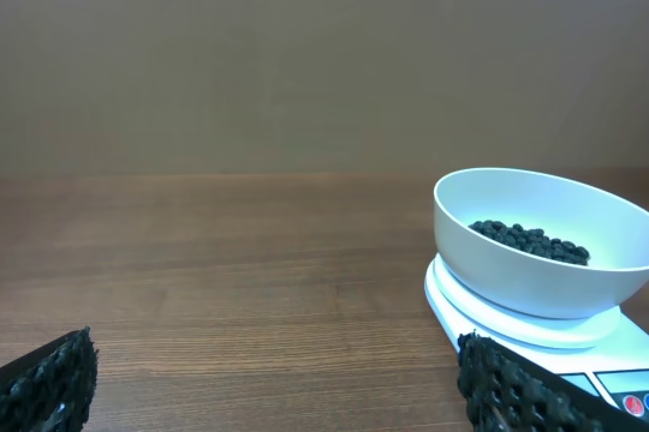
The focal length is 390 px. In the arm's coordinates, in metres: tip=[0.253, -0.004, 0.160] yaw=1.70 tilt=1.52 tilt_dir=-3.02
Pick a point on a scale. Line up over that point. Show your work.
Scale: at (595, 349)
Spot straight below the gripper: below the picture
Gap right in the picture: about 0.233 m
Gap up in the picture: about 0.136 m
Picture right, in the arm's axes = (cos(yaw), sin(yaw)) = (cos(1.70), sin(1.70)) = (-0.129, 0.992)
Picture up, in the arm's axes = (-sin(yaw), cos(yaw)) = (-0.992, -0.129)
Move = gap right * picture right + gap up * picture up = 0.233 * (-0.129, 0.992) + 0.136 * (-0.992, -0.129) = (-0.165, 0.214) m
Target = tip + move = (0.253, -0.004) + (-0.165, 0.214) = (0.088, 0.210) m
Length of the move = sqrt((-0.165)^2 + 0.214^2) = 0.270 m
Lined up to begin with (within 0.02 m)? 0.270 >= 0.02, so no
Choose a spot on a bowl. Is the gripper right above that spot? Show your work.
Bowl: at (542, 287)
Spot straight below the gripper: below the picture
Gap right in the picture: about 0.178 m
Gap up in the picture: about 0.140 m
Picture right, in the arm's axes = (cos(yaw), sin(yaw)) = (cos(1.70), sin(1.70)) = (-0.129, 0.992)
Picture up, in the arm's axes = (-sin(yaw), cos(yaw)) = (-0.992, -0.129)
Move = gap right * picture right + gap up * picture up = 0.178 * (-0.129, 0.992) + 0.140 * (-0.992, -0.129) = (-0.162, 0.159) m
Target = tip + move = (0.253, -0.004) + (-0.162, 0.159) = (0.091, 0.155) m
Length of the move = sqrt((-0.162)^2 + 0.159^2) = 0.227 m
Lined up (within 0.02 m)? 0.227 >= 0.02, so no
